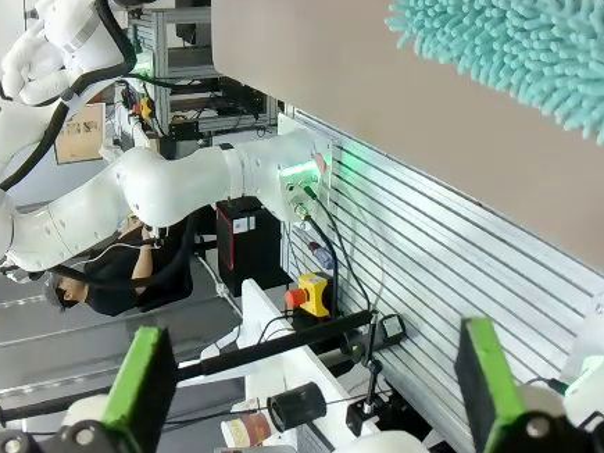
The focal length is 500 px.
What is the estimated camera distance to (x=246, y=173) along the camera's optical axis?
967 mm

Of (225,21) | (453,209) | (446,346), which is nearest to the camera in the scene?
(453,209)

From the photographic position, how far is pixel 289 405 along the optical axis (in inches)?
39.05

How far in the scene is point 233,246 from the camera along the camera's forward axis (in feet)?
7.926

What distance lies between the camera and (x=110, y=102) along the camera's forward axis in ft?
10.168

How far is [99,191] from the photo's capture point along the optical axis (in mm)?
876

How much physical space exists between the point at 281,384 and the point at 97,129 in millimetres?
2619

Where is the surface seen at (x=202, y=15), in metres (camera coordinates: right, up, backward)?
(-0.470, 0.988, -2.185)

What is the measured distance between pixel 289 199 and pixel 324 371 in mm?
356

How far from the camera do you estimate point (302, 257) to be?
1.175 m

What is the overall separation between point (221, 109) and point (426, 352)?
2.122 m

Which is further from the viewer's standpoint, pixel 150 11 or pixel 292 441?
pixel 150 11

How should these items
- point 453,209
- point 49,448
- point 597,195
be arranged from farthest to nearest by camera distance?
point 453,209, point 597,195, point 49,448

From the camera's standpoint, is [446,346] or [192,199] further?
[192,199]

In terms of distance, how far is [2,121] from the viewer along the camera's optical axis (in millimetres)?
755

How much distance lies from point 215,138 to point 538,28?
7.630ft

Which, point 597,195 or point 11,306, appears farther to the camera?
point 11,306

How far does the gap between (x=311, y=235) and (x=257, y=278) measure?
147.7 centimetres

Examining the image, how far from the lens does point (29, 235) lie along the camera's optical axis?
0.813m

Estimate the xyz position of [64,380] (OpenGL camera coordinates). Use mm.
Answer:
(-1842, -1211, -3488)

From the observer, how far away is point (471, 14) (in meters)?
0.398

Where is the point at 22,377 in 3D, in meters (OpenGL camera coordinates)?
(-2.173, -1.198, -3.384)

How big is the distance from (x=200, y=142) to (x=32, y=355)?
250.7 centimetres
